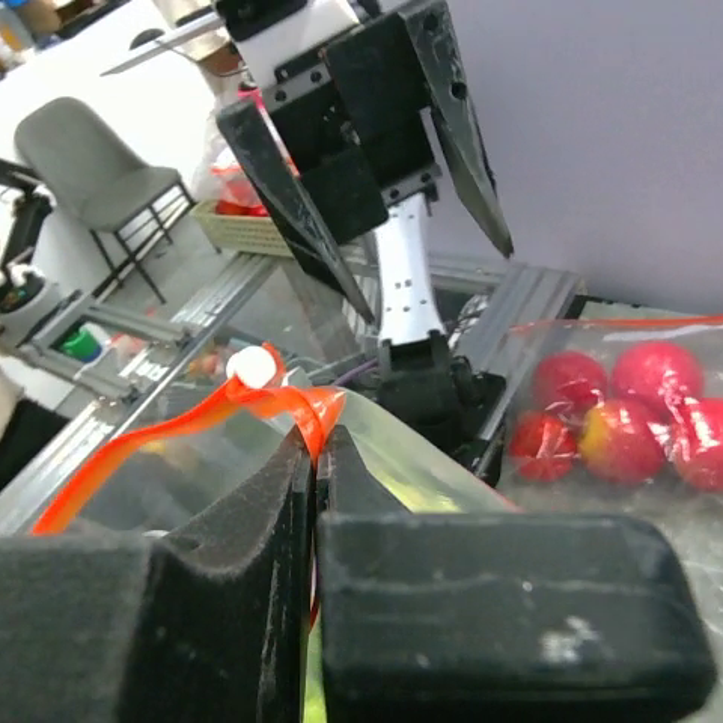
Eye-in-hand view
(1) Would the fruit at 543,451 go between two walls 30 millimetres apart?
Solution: no
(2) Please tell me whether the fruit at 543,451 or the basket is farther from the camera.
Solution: the basket
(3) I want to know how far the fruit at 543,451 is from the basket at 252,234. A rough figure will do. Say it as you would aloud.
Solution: six hundred thirty-six millimetres
